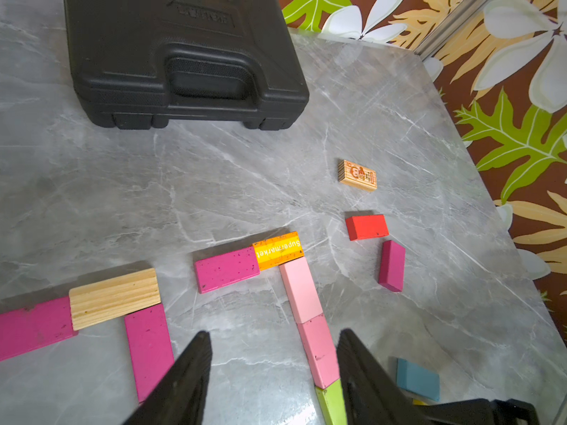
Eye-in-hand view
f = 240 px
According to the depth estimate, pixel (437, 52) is 638 millimetres from the camera.
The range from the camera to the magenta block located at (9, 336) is 153 millimetres.
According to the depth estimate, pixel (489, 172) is 595 millimetres from the camera.
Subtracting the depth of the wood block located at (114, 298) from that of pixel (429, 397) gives 109 millimetres.
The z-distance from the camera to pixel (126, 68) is 192 millimetres.
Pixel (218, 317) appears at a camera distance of 228 millimetres.
